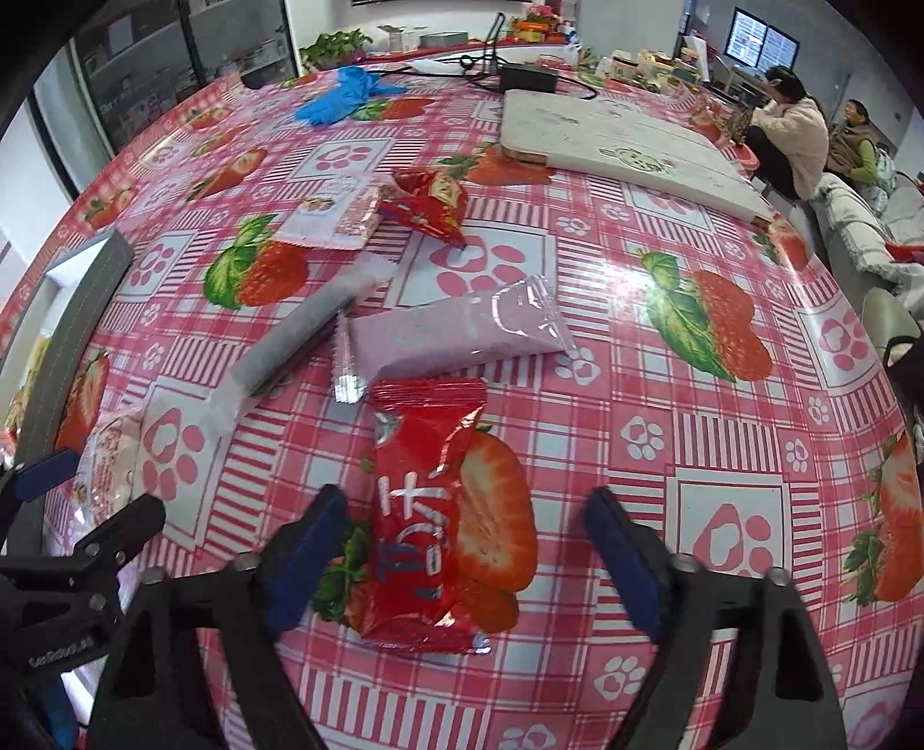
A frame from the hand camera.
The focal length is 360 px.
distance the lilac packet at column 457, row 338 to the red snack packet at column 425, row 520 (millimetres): 67
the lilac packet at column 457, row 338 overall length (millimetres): 87
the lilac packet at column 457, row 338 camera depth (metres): 0.130
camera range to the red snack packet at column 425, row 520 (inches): 3.7
